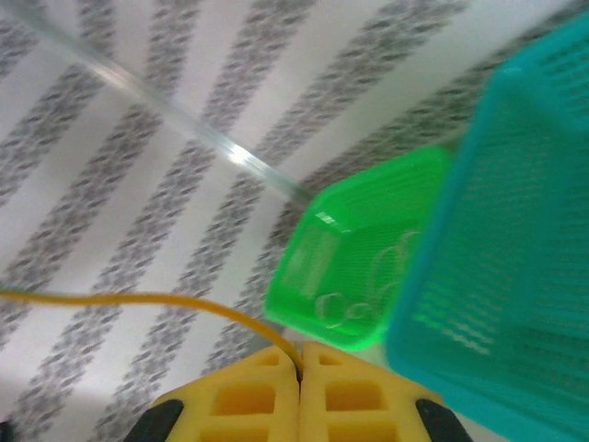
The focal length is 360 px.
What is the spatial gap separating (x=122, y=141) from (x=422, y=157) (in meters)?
0.603

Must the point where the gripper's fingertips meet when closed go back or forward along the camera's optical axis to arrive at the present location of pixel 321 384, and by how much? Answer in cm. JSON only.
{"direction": "back", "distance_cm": 2.3}

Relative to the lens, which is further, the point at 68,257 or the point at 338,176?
the point at 338,176

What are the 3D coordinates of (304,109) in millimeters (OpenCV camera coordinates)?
(17, -206, 643)

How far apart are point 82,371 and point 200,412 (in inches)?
28.95

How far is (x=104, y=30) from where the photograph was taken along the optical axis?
2.211 feet

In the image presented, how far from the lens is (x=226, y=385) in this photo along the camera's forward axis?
70mm

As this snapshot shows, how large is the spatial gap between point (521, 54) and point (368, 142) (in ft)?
0.995

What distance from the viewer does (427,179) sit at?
0.473 meters

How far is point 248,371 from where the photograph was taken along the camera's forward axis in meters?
0.074

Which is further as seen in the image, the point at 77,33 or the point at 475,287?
the point at 77,33

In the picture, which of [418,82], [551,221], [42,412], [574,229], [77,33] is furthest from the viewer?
[77,33]

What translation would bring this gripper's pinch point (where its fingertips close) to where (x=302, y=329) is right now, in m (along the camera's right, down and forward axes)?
(0.009, 0.101, 0.381)

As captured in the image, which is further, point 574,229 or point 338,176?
point 338,176

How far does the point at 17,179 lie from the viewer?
656mm

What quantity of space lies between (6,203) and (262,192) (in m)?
0.495

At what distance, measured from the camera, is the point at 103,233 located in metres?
0.704

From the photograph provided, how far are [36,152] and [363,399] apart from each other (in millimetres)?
804

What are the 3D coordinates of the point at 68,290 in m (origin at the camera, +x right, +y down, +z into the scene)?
(-0.418, 0.121, 0.663)

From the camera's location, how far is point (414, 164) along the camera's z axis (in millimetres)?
470

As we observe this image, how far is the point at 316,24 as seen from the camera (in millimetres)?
484

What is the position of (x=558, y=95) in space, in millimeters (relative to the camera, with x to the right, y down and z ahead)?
(270, -133, 367)

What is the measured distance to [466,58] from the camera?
0.437 m

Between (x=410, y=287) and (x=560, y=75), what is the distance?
258 mm

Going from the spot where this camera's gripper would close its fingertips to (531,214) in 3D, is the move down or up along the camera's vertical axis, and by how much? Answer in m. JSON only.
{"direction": "up", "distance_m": 0.046}

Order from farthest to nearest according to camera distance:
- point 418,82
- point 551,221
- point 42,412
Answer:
point 42,412 > point 418,82 > point 551,221

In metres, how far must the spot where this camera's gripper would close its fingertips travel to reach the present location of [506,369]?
0.305
